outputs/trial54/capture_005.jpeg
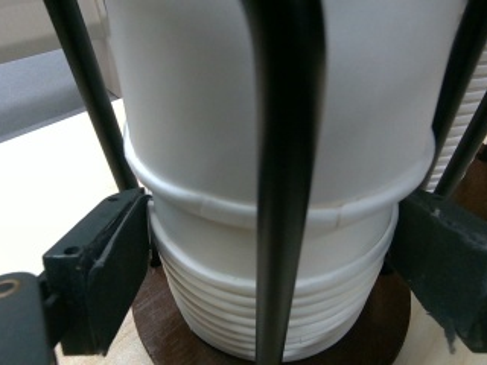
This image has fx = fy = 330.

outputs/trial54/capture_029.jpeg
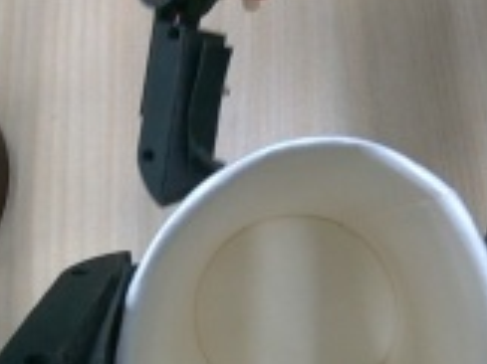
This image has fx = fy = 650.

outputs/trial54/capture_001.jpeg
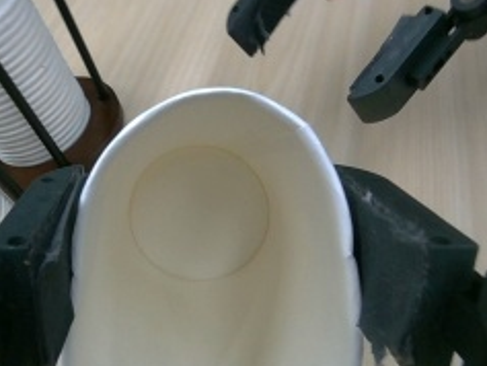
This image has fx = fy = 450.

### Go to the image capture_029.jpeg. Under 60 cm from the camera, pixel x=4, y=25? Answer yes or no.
Yes

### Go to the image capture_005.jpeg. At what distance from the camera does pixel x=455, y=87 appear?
Pixel x=455, y=87 sits about 7.7 cm away.

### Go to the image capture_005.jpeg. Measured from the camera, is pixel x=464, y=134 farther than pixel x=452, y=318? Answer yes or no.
Yes

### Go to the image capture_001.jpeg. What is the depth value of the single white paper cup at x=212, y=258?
That's 14.4 cm.

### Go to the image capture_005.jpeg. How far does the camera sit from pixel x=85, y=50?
Roughly 7.1 cm.

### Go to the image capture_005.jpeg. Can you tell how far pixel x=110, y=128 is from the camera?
Roughly 8.6 cm from the viewpoint.

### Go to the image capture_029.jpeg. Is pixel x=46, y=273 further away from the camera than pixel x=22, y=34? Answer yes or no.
No

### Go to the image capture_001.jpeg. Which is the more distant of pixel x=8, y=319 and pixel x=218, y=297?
Pixel x=218, y=297, I'd say.

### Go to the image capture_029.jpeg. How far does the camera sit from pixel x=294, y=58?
About 25.8 cm.

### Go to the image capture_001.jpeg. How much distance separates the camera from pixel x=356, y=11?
33.3 cm, roughly.

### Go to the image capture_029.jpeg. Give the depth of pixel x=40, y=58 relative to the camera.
Roughly 30.5 cm.

